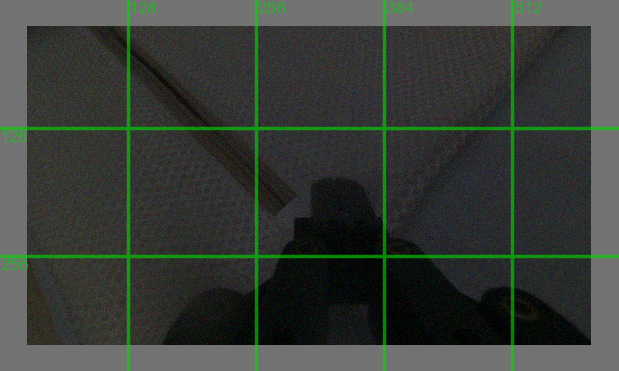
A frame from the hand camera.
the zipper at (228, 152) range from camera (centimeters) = 11.4
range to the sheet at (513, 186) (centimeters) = 11.5
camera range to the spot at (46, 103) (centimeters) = 16.8
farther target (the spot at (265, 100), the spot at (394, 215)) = spot at (265, 100)
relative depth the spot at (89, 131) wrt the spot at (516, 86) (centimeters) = 2.8
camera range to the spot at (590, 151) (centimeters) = 11.4
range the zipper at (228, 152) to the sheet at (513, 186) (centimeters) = 11.4
